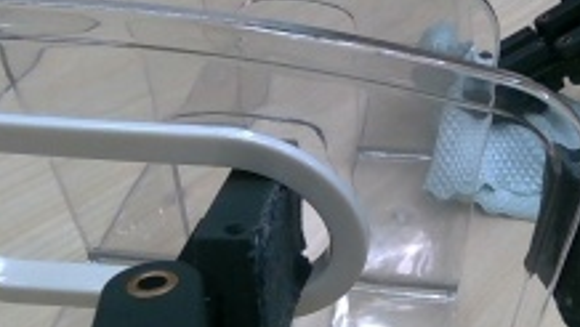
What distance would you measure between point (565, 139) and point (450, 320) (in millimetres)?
148

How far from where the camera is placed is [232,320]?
2.94 inches

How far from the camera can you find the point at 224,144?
0.09 metres

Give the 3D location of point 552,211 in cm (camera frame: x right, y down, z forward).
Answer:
(3.9, 0.7, 8.1)

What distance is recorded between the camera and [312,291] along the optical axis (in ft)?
0.32

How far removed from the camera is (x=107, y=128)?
87 mm

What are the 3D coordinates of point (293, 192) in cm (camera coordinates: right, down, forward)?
(0.1, 0.4, 9.0)

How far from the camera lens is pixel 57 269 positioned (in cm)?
11.8

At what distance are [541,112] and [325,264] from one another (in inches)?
1.65

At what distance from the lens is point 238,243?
0.238ft

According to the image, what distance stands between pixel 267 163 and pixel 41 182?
0.734 feet

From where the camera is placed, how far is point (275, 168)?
8.7 cm

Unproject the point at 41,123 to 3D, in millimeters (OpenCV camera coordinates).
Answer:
(-35, -6, 89)

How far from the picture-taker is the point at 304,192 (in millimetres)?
89

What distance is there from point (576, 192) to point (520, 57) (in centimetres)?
16.3

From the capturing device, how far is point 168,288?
0.07 meters

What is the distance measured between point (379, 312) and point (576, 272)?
13.8cm
